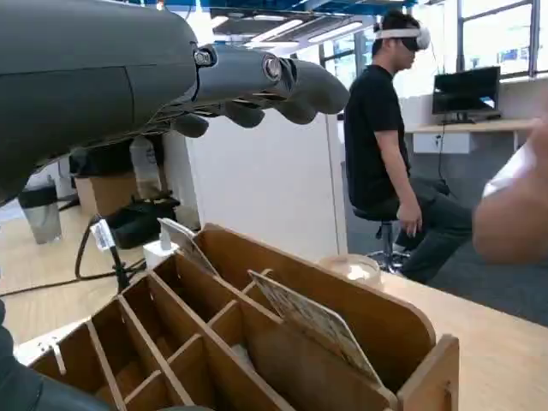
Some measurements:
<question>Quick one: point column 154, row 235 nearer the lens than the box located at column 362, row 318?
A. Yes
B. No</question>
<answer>B</answer>
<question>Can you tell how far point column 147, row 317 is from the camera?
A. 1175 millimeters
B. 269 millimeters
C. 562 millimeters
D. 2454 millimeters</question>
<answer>B</answer>
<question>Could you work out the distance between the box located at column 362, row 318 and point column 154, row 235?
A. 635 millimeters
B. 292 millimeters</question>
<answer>A</answer>
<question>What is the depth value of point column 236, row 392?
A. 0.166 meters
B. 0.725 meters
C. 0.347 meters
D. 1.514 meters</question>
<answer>A</answer>
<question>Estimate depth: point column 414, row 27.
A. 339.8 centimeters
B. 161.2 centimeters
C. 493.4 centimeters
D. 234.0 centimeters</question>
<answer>B</answer>
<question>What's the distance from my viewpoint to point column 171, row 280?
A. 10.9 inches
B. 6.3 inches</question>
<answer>A</answer>
